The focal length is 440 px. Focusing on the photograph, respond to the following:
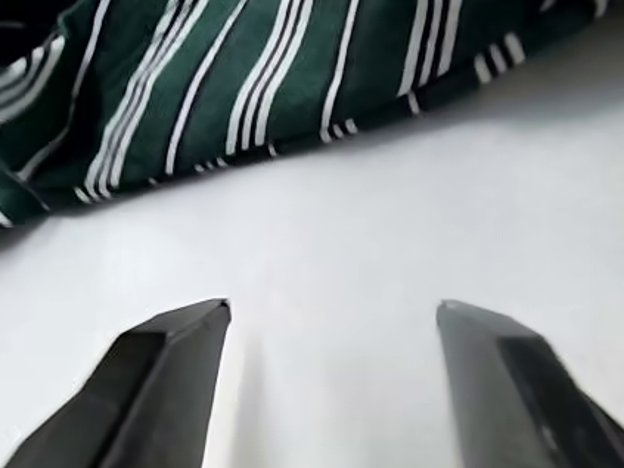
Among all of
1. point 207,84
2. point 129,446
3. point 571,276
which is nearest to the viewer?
point 129,446

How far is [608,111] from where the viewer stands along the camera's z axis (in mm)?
109

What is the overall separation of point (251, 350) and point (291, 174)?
0.181 ft

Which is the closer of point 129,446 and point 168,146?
point 129,446

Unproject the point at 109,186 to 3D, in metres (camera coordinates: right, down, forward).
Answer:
(-0.072, -0.017, 0.163)

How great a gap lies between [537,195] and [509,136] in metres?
0.017

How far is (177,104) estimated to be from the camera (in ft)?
0.507

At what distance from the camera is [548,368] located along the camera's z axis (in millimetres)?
65

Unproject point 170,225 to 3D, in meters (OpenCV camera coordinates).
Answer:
(-0.049, -0.003, 0.156)

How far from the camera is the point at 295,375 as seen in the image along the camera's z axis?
0.121m

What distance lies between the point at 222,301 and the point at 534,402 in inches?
2.45

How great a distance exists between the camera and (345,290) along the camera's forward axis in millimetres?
124

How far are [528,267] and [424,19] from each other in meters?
0.069

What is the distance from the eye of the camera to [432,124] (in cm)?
12.6

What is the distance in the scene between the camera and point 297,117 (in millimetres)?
136

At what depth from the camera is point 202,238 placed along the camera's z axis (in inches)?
5.85

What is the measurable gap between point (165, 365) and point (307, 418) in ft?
0.200

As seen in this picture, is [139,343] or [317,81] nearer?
[139,343]

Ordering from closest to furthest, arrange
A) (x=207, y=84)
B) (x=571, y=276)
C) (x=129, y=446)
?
(x=129, y=446) → (x=571, y=276) → (x=207, y=84)

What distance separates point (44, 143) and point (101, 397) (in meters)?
0.137

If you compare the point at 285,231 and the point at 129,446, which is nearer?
the point at 129,446

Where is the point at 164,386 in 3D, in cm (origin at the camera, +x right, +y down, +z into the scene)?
(-2.2, 2.3, 6.6)

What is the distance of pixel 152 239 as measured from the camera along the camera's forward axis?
0.515ft
